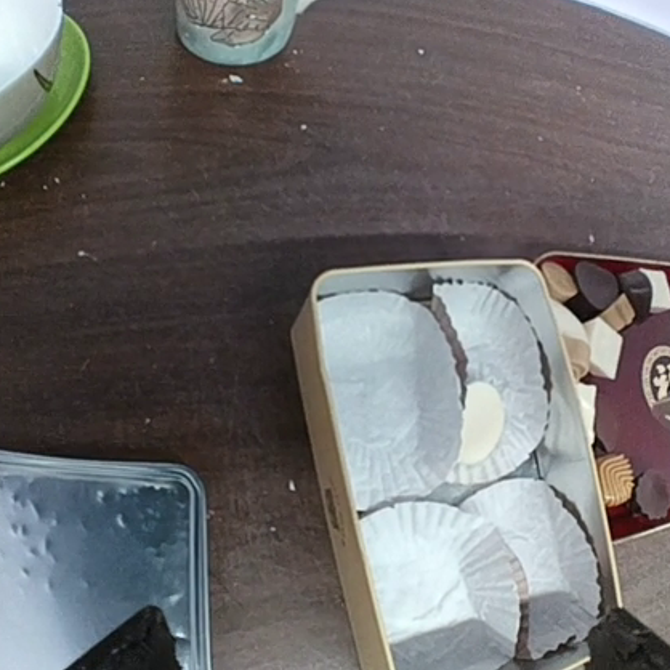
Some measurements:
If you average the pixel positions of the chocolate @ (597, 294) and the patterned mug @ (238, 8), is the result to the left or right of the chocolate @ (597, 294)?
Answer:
left
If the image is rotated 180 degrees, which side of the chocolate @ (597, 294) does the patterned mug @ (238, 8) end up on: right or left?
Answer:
right
